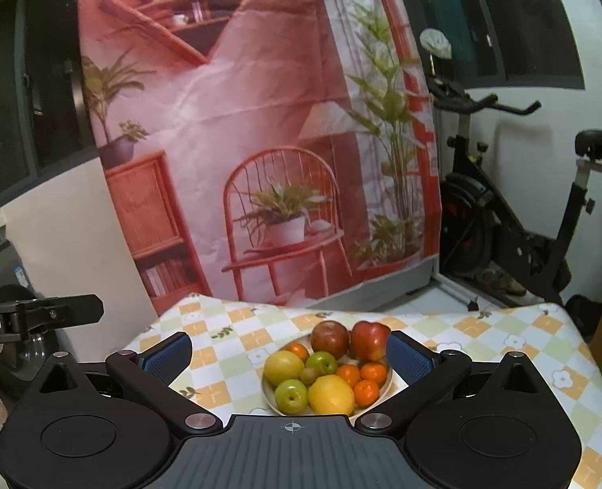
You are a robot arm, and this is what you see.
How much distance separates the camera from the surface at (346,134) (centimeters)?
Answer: 100.2 centimeters.
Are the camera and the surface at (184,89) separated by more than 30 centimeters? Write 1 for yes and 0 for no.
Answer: 1
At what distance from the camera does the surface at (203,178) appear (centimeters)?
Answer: Looks like 87.5 centimeters.
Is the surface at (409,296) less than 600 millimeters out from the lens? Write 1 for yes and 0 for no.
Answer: 0
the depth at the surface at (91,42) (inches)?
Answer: About 23.9 inches from the camera.
